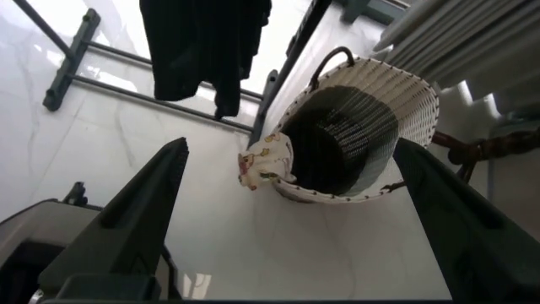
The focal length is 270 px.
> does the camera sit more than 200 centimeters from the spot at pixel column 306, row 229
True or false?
False
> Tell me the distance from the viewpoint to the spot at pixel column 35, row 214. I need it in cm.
About 67.5 centimeters
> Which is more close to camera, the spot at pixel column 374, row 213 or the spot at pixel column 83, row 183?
The spot at pixel column 83, row 183
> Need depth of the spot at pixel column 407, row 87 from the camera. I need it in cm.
About 78.5 centimeters
